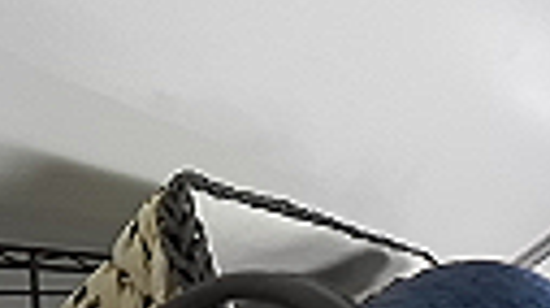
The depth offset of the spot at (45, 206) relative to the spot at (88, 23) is 8.2 cm.
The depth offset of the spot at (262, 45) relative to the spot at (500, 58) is -18.2 cm.
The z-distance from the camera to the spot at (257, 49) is 36.0 cm.
